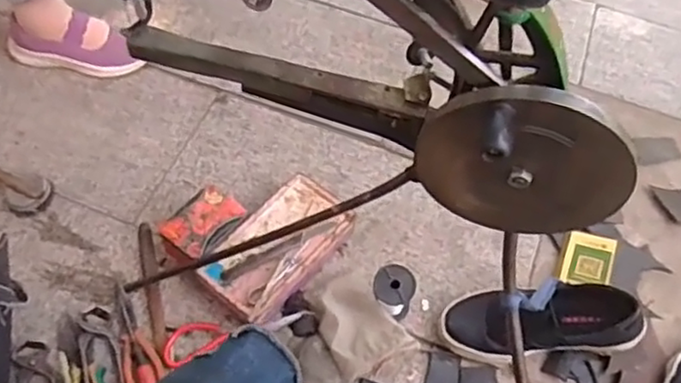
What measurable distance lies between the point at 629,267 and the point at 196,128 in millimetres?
749

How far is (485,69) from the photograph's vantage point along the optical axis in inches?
19.45

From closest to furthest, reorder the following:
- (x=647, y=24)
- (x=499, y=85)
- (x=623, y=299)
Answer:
(x=499, y=85) → (x=623, y=299) → (x=647, y=24)

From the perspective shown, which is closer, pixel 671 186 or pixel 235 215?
pixel 235 215

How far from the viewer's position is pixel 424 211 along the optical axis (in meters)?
1.085

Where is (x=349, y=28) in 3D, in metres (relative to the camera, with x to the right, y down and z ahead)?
(0.018, -0.333, 1.358)

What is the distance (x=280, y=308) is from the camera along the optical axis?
982 millimetres

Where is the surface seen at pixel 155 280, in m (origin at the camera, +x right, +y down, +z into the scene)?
(-0.274, 0.131, 0.981)

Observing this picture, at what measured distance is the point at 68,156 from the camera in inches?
44.18

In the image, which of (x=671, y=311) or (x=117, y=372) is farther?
(x=671, y=311)

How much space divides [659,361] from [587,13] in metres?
0.807

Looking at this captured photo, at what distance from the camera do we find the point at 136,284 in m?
0.991

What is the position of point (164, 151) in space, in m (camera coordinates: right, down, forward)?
(-0.302, -0.068, 1.134)

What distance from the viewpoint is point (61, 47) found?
1.201 meters

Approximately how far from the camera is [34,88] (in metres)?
1.215

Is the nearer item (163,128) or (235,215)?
(235,215)

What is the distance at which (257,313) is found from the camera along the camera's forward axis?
926mm

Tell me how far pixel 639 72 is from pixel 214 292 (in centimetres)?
93.9

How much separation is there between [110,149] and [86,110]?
105 millimetres

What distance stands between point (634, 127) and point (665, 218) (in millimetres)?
188

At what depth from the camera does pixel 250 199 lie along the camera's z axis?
1.083 metres

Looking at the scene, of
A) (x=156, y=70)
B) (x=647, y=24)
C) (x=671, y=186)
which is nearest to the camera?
(x=671, y=186)

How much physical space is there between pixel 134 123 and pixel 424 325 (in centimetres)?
61.3
